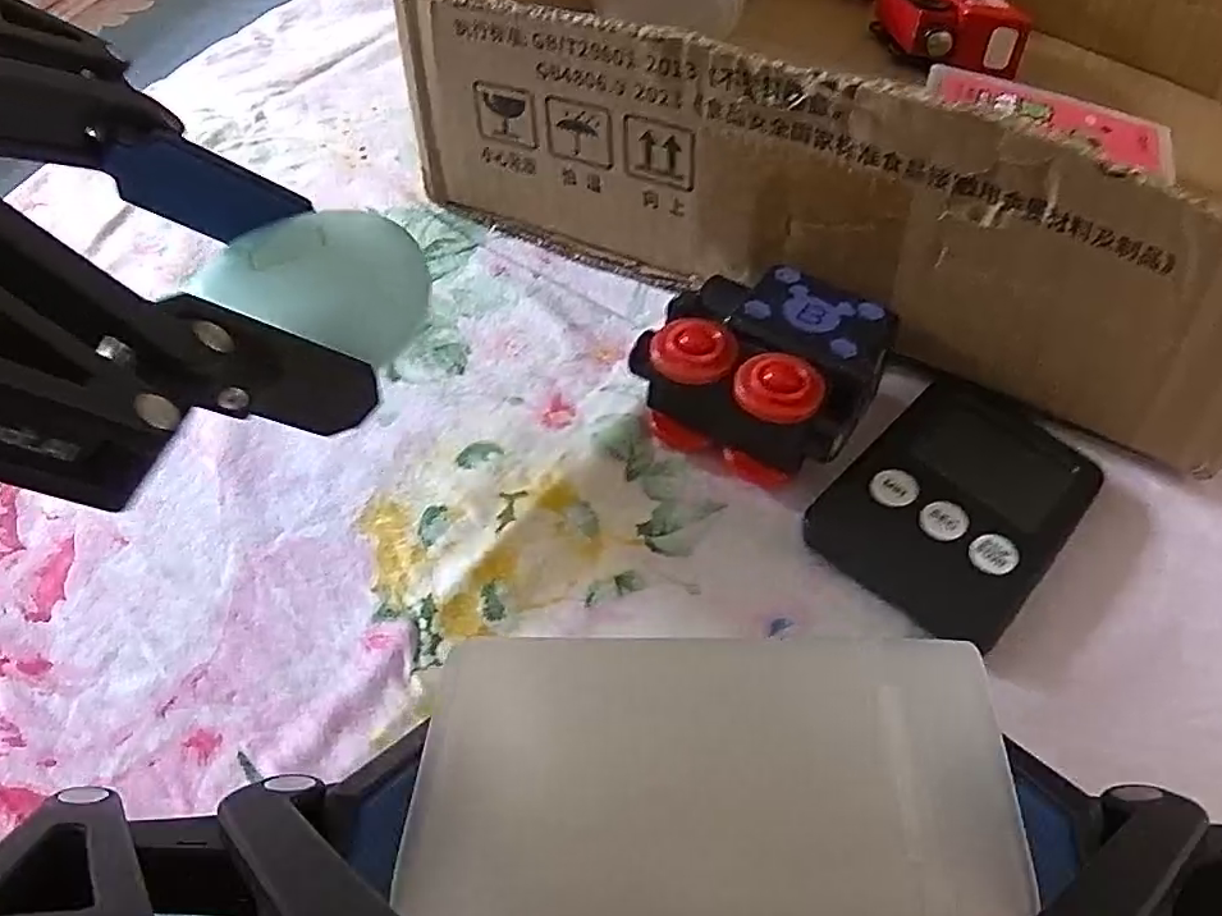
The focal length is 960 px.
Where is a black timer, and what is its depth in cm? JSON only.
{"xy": [959, 509], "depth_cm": 21.9}
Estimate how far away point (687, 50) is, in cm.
20.7
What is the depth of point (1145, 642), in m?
0.21
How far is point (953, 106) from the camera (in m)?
0.19
